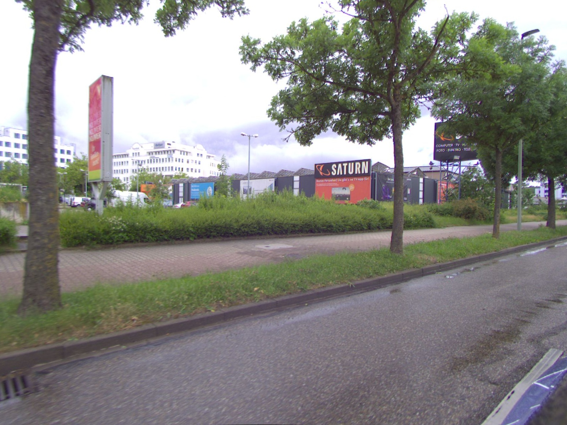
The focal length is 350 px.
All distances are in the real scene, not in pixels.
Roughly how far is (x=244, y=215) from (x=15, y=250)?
738cm

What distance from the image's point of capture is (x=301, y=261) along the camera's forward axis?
7657 mm

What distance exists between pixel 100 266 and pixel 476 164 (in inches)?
1468

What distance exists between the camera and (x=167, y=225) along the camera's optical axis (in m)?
11.3

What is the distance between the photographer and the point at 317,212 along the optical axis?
16614 mm

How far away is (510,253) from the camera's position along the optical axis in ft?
47.0

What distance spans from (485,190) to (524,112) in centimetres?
2265

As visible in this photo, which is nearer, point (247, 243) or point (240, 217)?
point (247, 243)

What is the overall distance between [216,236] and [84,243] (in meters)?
4.42

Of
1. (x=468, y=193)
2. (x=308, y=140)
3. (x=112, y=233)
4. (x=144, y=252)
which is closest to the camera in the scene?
(x=144, y=252)

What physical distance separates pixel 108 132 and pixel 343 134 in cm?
792

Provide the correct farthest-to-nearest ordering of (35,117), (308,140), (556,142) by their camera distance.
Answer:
(556,142), (308,140), (35,117)

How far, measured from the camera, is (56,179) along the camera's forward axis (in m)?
4.11

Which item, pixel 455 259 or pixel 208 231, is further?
pixel 208 231

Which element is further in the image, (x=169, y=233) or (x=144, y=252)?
(x=169, y=233)

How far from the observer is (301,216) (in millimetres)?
15713

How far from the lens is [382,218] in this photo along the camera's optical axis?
20220 millimetres

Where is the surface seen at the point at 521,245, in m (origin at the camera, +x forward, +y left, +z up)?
(15.14, -9.77, -1.30)

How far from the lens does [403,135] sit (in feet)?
39.4

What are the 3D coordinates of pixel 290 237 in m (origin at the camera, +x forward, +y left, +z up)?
(14.37, -0.27, -0.97)

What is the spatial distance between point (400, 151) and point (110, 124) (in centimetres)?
834

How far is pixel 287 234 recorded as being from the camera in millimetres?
15037

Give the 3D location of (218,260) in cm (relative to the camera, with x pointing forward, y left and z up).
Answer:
(868, 162, -116)
